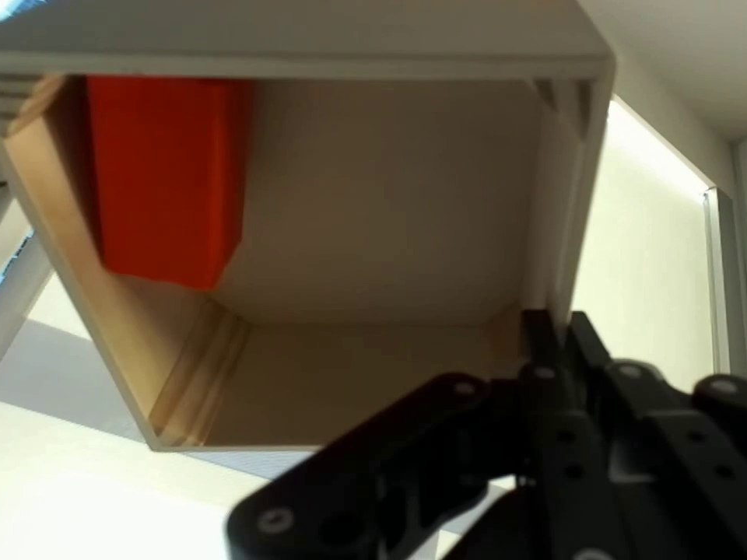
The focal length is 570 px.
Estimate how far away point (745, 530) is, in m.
0.074
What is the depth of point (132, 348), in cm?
17.4
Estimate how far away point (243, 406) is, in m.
0.208
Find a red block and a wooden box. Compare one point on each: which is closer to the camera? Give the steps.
Red block: pixel (168, 121), depth ≈ 14.5 cm
Wooden box: pixel (431, 102), depth ≈ 18.5 cm
Comparison: 14.5 < 18.5
Closer: red block
